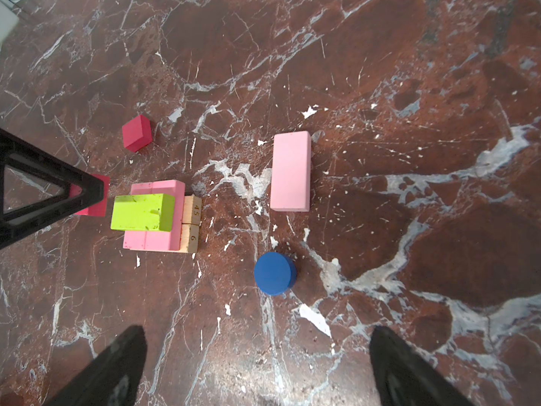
Does the hand show up to the right of the loose pink bar at (291, 170) in the frame?
no
Please say which is farther from the gripper's fingertips: the lime-green bar at (142, 211) or the blue disc at (274, 273).
lime-green bar
As seen in the frame, should the blue disc at (274, 273) be carried up or down to reach the loose pink bar at (291, 170)?
up
